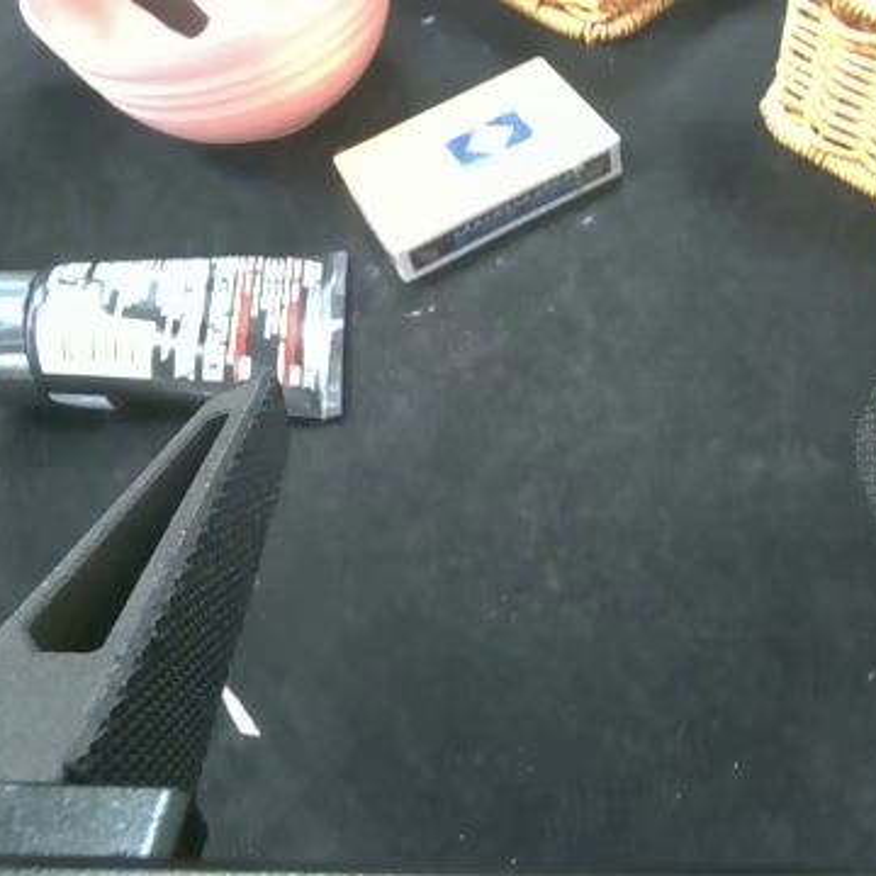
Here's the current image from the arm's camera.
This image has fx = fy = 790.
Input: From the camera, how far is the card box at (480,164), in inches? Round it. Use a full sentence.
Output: The distance from the camera to the card box at (480,164) is 12 inches.
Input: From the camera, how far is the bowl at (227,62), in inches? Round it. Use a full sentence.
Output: The distance from the camera to the bowl at (227,62) is 11 inches.
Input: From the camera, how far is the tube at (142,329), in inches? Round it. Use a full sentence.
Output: The distance from the camera to the tube at (142,329) is 10 inches.
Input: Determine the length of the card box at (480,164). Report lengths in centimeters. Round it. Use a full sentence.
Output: The maximum extent of the card box at (480,164) is roughly 10 centimeters.
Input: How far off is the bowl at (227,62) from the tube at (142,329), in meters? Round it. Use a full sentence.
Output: The 3D distance between the tube at (142,329) and the bowl at (227,62) comes to 0.10 meters.
